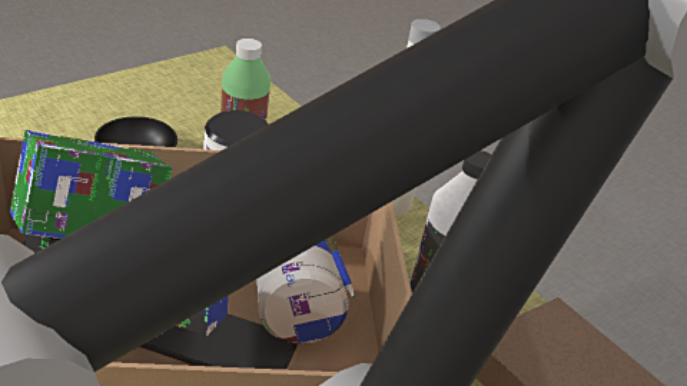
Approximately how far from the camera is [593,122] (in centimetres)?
42.9

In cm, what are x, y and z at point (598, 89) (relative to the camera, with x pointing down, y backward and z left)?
(-4.9, -42.4, -12.2)

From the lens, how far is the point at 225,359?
782 mm

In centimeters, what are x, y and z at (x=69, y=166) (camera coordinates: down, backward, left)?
(-2.3, -69.6, 23.1)

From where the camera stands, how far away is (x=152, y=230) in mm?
342

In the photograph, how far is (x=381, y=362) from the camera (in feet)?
1.705

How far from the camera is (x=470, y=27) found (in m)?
0.386

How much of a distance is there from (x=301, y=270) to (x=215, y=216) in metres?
0.427

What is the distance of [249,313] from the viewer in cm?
84.7

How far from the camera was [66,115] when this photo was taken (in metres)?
1.097

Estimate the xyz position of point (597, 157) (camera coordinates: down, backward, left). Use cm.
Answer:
(-1.7, -43.9, -12.7)

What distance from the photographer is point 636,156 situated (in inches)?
107.63

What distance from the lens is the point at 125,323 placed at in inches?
13.33
